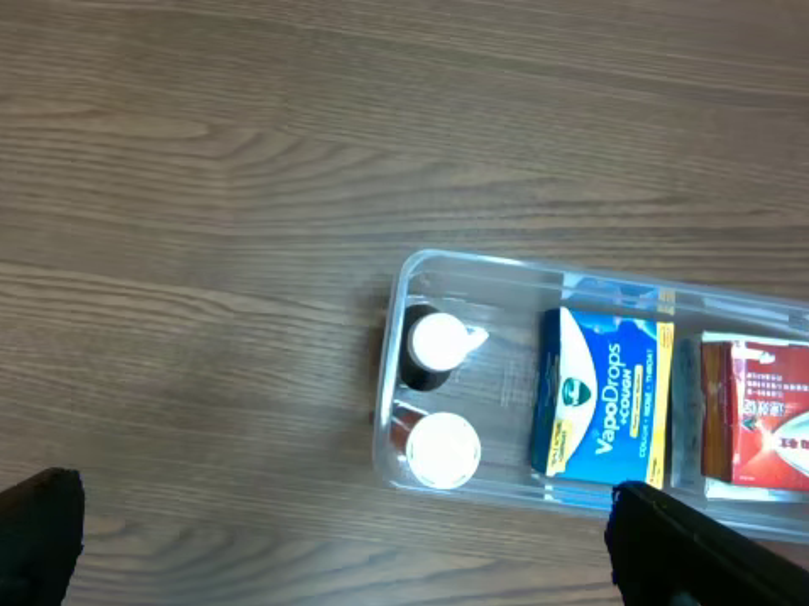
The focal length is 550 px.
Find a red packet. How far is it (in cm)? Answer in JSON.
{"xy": [787, 456], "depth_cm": 32.4}
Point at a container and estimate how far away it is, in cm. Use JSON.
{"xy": [498, 293], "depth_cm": 36.2}
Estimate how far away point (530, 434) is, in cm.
39.0
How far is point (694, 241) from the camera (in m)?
0.42
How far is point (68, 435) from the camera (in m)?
0.37
